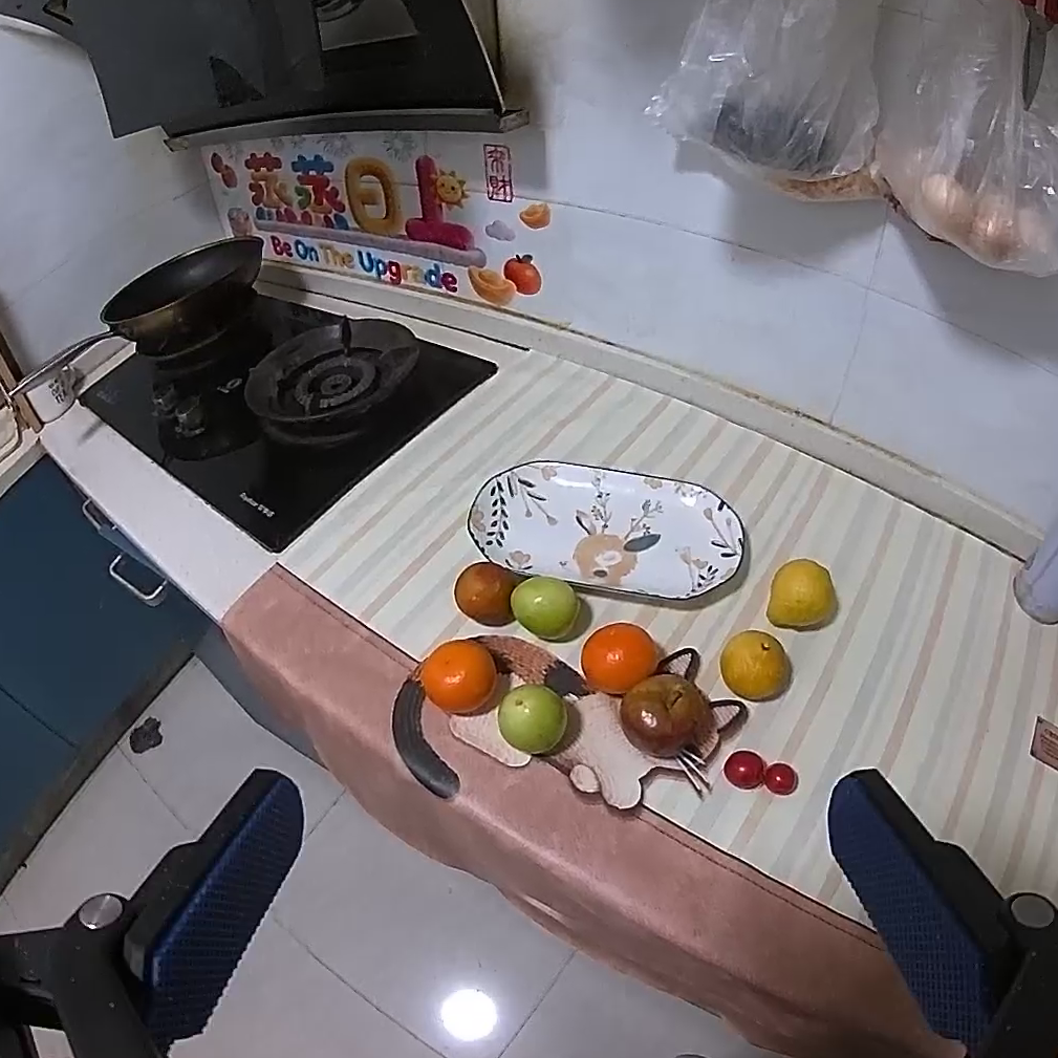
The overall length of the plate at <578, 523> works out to 272 mm.
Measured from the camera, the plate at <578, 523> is 646 mm away.
